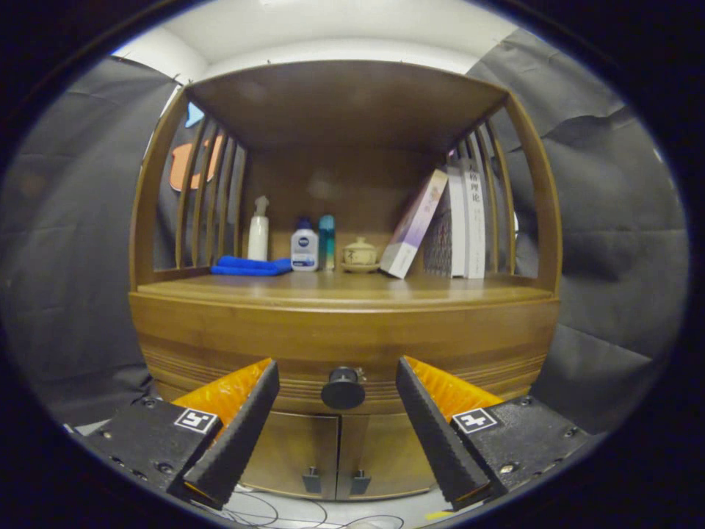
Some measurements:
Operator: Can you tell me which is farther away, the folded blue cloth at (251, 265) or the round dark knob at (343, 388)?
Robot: The folded blue cloth.
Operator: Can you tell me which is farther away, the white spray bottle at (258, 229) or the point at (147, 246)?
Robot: The white spray bottle at (258, 229).
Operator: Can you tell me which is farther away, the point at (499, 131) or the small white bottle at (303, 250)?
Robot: The point at (499, 131).
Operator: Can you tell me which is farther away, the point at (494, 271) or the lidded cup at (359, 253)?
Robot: The lidded cup at (359, 253).
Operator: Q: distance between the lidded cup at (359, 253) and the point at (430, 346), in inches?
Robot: About 11.7 inches.
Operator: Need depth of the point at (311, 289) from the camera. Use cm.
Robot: About 27.9 centimeters.
